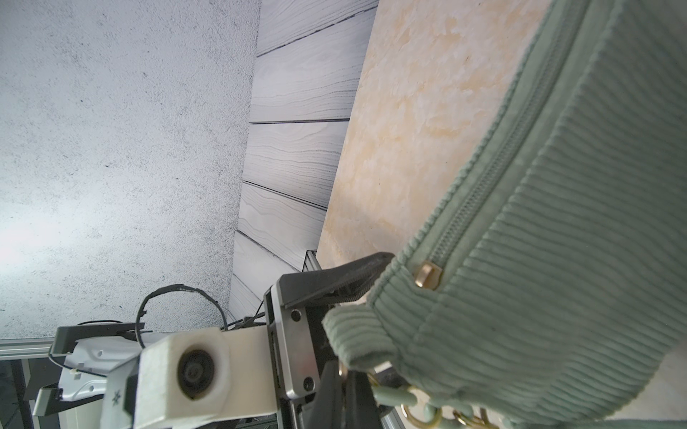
> For this image, determine the depth of the point at (x=187, y=156).
(A) 22.1 inches
(B) 35.4 inches
A
> Which of the point at (x=249, y=256) or the point at (x=190, y=54) is the shorter distance from the camera?
(A) the point at (x=249, y=256)
(B) the point at (x=190, y=54)
B
> camera to the point at (x=163, y=229) distance pls
(A) 23.8 inches
(B) 45.3 inches
(C) 12.5 inches
A
> What is the distance between the camera and the point at (x=253, y=51)?
(A) 6.2 inches
(B) 11.3 inches
(C) 38.0 inches
(D) 20.8 inches
D
> Compare the depth of the point at (x=71, y=331) and the point at (x=76, y=132); which is closer to the camera?
(A) the point at (x=76, y=132)
(B) the point at (x=71, y=331)
B
> Please give distance of the point at (x=71, y=331) from the point at (x=163, y=229).
(A) 15.4 inches
(B) 58.6 inches
(C) 30.0 inches
(D) 7.9 inches
A
